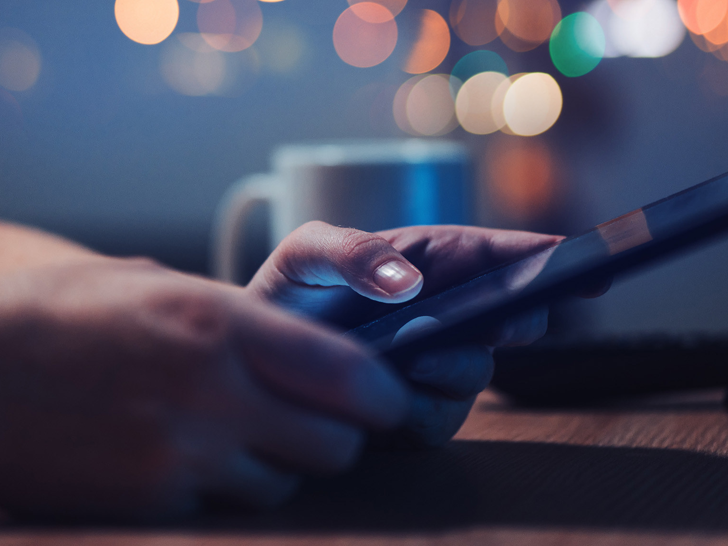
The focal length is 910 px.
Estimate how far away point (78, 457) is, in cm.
19.6
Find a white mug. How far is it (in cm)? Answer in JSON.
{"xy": [348, 190], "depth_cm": 38.4}
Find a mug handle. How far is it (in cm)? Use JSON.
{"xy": [236, 221], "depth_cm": 45.1}
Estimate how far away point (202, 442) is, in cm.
19.4
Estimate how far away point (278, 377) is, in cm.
19.3
